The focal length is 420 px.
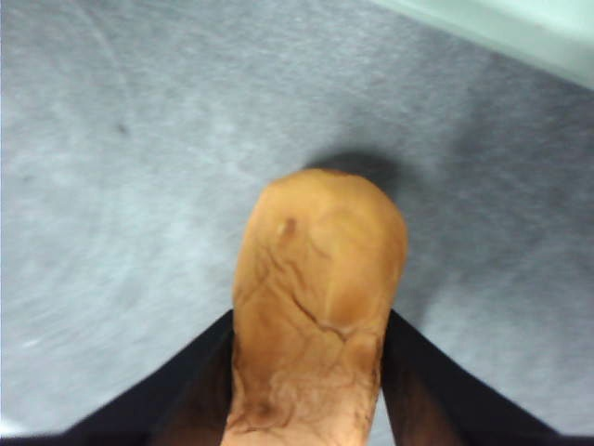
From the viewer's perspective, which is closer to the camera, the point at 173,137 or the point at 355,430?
the point at 355,430

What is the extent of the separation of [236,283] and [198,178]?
5.9cm

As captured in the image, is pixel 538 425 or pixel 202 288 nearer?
pixel 538 425

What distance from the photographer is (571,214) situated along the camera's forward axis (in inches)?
5.19

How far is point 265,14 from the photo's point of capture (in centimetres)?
14.1

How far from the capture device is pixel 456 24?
131 mm

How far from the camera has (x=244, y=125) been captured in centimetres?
14.7

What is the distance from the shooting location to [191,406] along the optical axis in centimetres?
8.4

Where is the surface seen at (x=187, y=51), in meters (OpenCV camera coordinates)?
(-0.041, -0.060, 0.147)

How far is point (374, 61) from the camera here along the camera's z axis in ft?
0.448

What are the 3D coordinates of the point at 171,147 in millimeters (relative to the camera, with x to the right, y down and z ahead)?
(-49, -27, 153)

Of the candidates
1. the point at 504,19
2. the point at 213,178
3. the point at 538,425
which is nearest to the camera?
the point at 538,425

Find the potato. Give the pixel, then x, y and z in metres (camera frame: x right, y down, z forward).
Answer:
[318,307], at (0.003, 0.020, 0.099)

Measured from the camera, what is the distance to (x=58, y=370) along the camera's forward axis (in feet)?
0.573

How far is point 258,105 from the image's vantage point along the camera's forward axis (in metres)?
0.145

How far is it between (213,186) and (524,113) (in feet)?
0.346

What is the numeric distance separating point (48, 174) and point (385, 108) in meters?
0.130

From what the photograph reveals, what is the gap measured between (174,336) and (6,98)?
0.371ft
